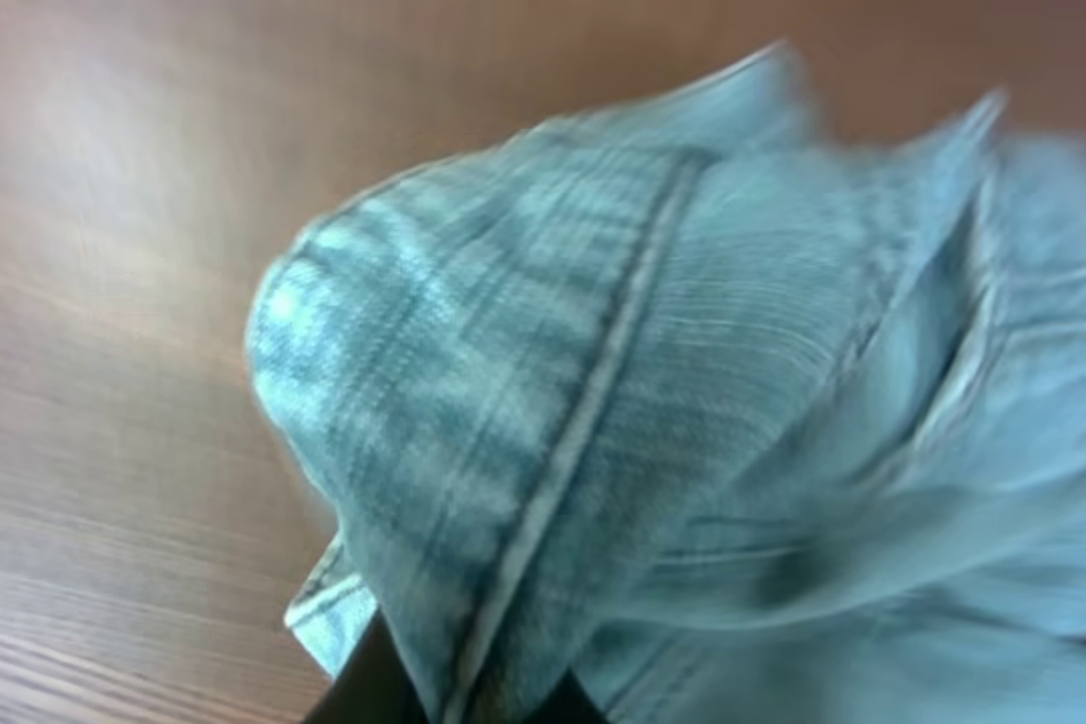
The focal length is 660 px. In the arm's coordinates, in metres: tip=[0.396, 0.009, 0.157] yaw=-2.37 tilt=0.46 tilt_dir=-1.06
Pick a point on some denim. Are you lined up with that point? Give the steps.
Denim: pixel (680, 352)
Going straight down, the gripper lands at: (414, 449)
Offset right in the picture ≈ 0.108 m
Offset up in the picture ≈ 0.036 m
Picture right, in the arm's axes = (cos(yaw), sin(yaw)) = (cos(-2.37), sin(-2.37)) = (-0.717, -0.697)
Picture up, in the arm's axes = (-sin(yaw), cos(yaw)) = (0.697, -0.717)
Move = offset right × picture right + offset up × picture up = 0.108 × (-0.717, -0.697) + 0.036 × (0.697, -0.717) = (-0.052, -0.101) m
Target = tip + move = (0.396, 0.009) + (-0.052, -0.101) = (0.344, -0.092) m
Length of the move = √((-0.052)² + (-0.101)²) = 0.114 m
Lined up (within 0.02 m)? 0.114 ≥ 0.02, so no
